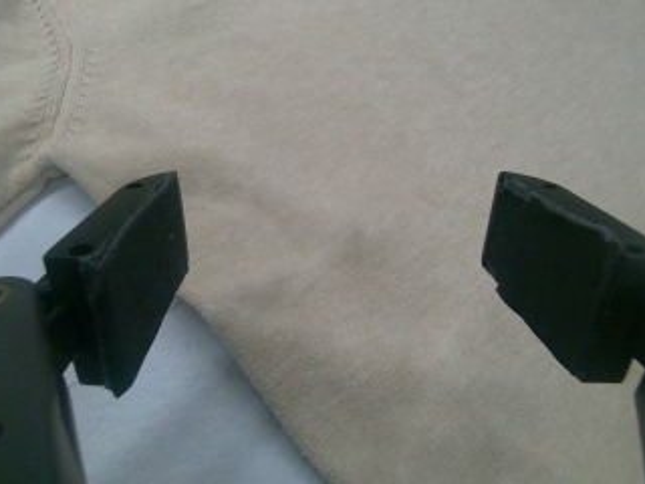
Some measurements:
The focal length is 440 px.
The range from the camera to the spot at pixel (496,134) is 7.5 inches.
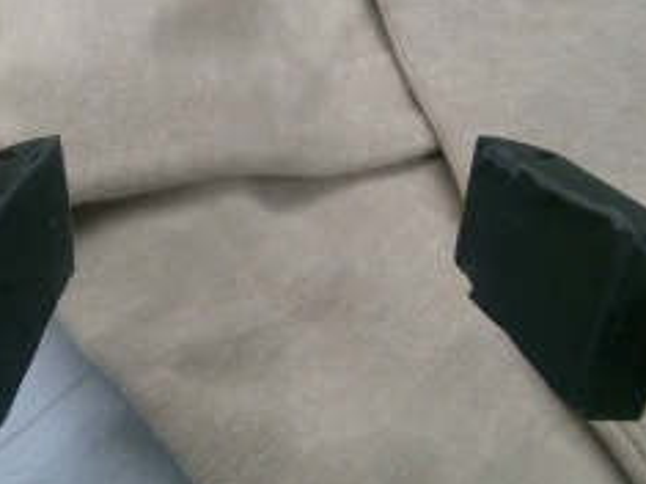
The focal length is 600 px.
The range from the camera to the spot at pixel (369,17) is 7.7 inches.
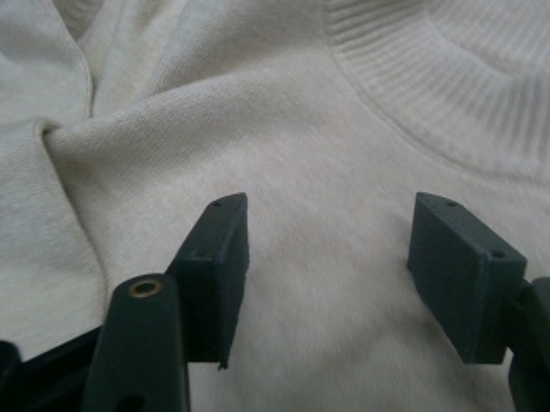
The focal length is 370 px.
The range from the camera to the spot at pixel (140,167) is 5.1 inches.
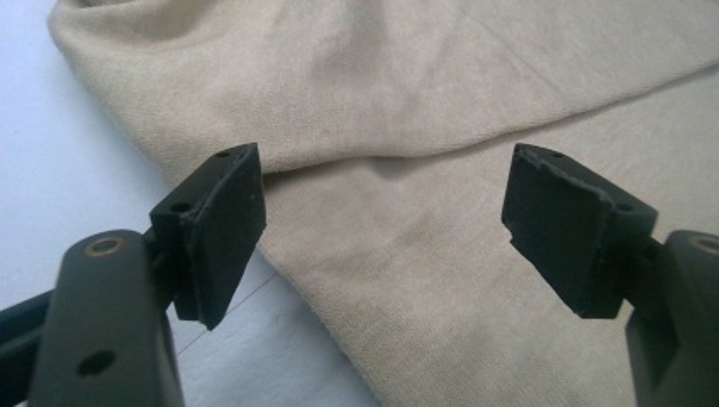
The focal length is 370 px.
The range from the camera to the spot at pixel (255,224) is 4.0 inches.
